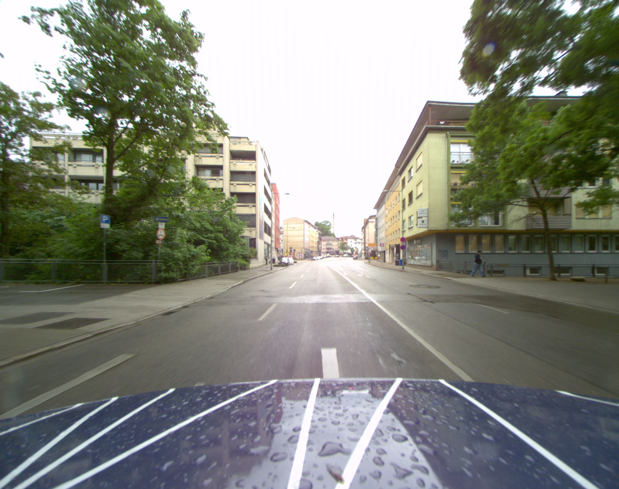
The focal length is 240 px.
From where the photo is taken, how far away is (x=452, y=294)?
32.8 ft

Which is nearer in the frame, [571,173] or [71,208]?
[571,173]

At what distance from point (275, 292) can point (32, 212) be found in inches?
937

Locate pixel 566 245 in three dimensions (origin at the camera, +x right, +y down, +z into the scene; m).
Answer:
(25.12, 0.13, 22.75)

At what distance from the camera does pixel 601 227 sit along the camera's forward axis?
2156cm

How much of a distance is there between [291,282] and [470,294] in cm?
972

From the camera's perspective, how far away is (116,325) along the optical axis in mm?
6305

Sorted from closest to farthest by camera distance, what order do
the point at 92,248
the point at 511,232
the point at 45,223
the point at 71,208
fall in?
1. the point at 92,248
2. the point at 71,208
3. the point at 45,223
4. the point at 511,232

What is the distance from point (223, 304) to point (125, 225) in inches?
369

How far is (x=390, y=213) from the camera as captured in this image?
4800 centimetres

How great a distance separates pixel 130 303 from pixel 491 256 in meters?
27.6

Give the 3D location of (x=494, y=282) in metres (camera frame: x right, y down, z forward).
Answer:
(10.75, 2.21, 13.58)

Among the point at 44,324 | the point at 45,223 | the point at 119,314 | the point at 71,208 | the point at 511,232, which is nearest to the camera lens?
the point at 44,324

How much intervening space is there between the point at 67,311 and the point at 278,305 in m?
6.46

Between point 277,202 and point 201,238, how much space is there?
40990 millimetres

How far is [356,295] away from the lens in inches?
382

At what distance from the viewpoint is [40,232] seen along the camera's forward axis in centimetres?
1831

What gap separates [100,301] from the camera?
9.15 metres

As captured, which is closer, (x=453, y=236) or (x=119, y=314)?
(x=119, y=314)

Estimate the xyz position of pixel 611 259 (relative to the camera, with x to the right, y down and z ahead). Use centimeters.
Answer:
(2940, 148, 2238)

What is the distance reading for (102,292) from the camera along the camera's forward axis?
10.7 metres

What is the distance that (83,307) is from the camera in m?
8.18

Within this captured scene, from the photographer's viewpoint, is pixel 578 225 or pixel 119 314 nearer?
pixel 119 314
